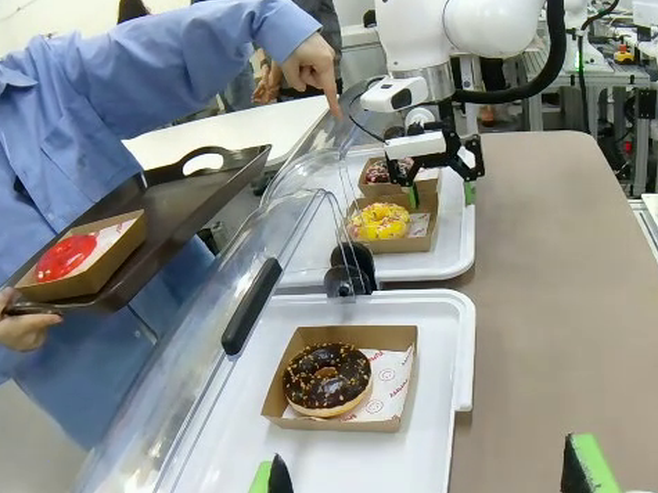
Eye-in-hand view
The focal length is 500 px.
Question: Would the gripper, opening to 0.2 m, be wide enough for the chocolate donut at column 329, row 377?
A: Yes B: No
Answer: A

Question: i want the yellow sprinkled donut at column 380, row 220 where the chocolate donut at column 329, row 377 is. how far left/right, up/down and forward/back in camera terms?
A: left: 0.052 m, then down: 0.202 m, then back: 0.224 m B: right: 0.052 m, then up: 0.202 m, then back: 0.224 m C: right: 0.052 m, then down: 0.202 m, then back: 0.224 m D: left: 0.052 m, then up: 0.202 m, then back: 0.224 m
Answer: A

